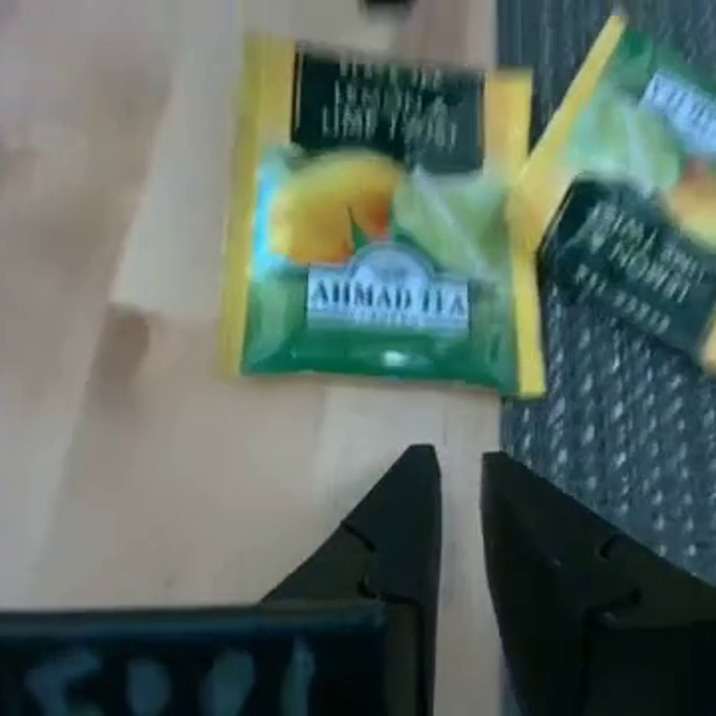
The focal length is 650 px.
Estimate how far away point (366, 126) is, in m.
0.140
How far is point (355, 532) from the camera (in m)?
0.075
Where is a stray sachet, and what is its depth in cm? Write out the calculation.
Location: (378, 289)
Edge pixels: (231, 203), (505, 225)
Span in the image = √((505 - 231)² + (225 - 203)²) = 275 px
Actual span ≈ 5.8 cm
Depth = focal length × actual span / span in the image = 650 × 5.8 / 275 = 13.7 cm
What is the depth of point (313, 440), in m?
0.122
